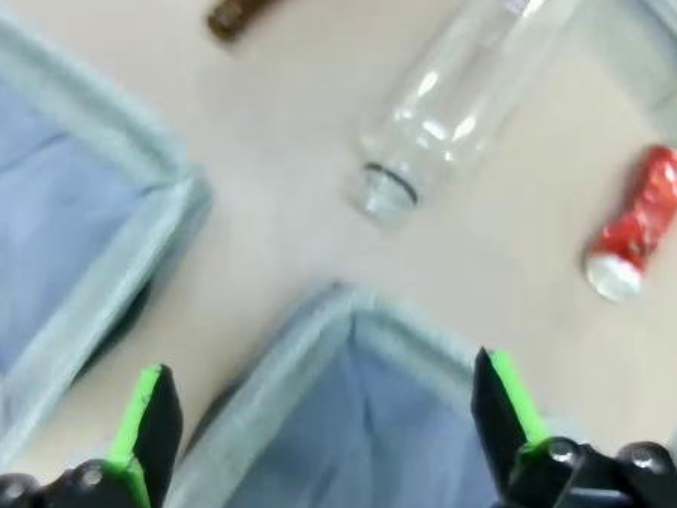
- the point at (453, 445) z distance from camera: 0.374 m.
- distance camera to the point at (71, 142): 0.325 m.
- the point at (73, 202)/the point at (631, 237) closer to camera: The point at (73, 202).
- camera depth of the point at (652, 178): 0.383 m.
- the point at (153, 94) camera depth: 0.343 m.
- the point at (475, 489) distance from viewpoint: 0.378 m.
